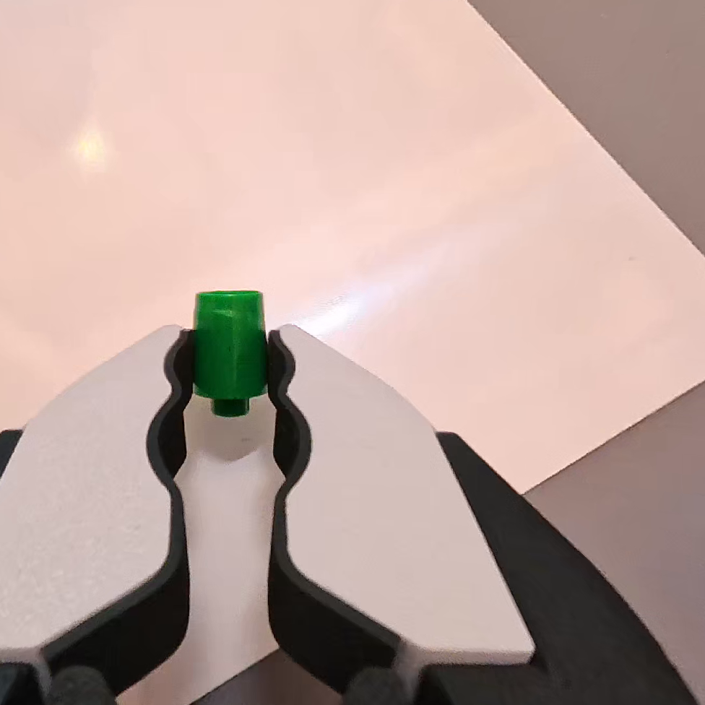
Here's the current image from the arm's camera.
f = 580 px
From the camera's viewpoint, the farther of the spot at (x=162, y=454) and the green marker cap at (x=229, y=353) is the green marker cap at (x=229, y=353).
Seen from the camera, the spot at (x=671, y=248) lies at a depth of 7 in.
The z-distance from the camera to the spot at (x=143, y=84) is 7 in.
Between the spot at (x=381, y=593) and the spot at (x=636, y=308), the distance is 5 in.
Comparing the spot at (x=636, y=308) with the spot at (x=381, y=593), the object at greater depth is the spot at (x=636, y=308).
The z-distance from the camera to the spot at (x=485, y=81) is 8 in.
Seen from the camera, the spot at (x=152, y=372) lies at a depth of 4 in.
